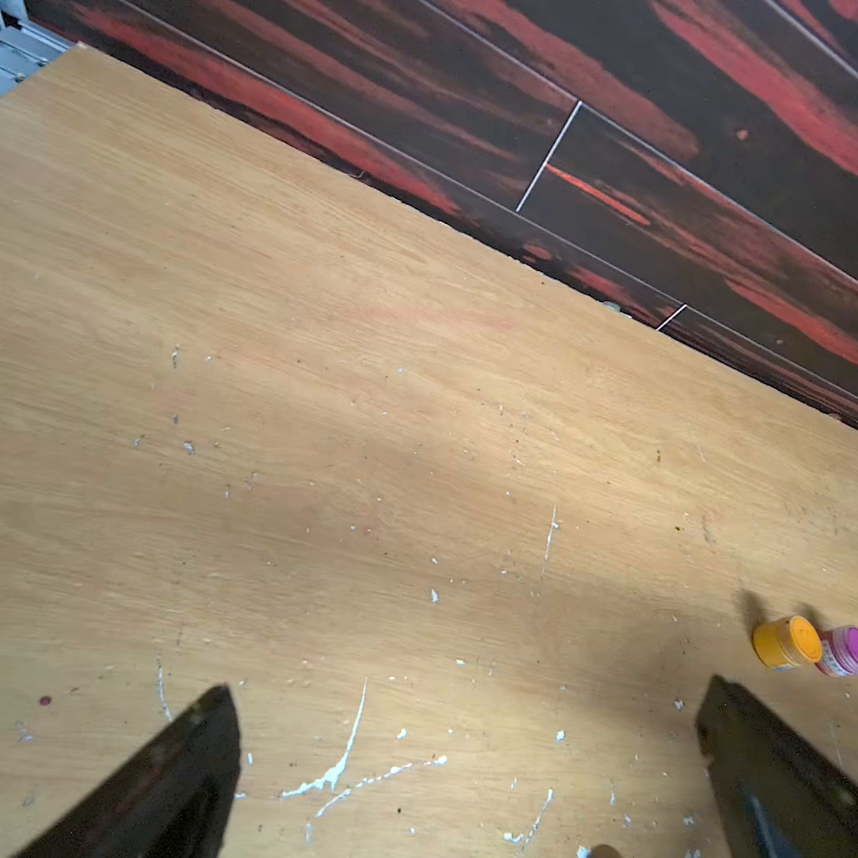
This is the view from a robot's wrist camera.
The gripper must shift which way to line up with the orange paint jar near (789, 648), left or right? Use a full sentence. -> In the photo, the orange paint jar near (789, 648) is found to the right of the gripper.
From the tips of the fingers, how far is it to the small pink paint jar near (846, 659)? Use a full sentence. -> Measured at the fingertips, my distance to the small pink paint jar near (846, 659) is 0.440 m.
If the end effector travels 0.41 m straight along where it's pointed, does it stop short of the orange paint jar near (789, 648)? Answer yes or no. -> No
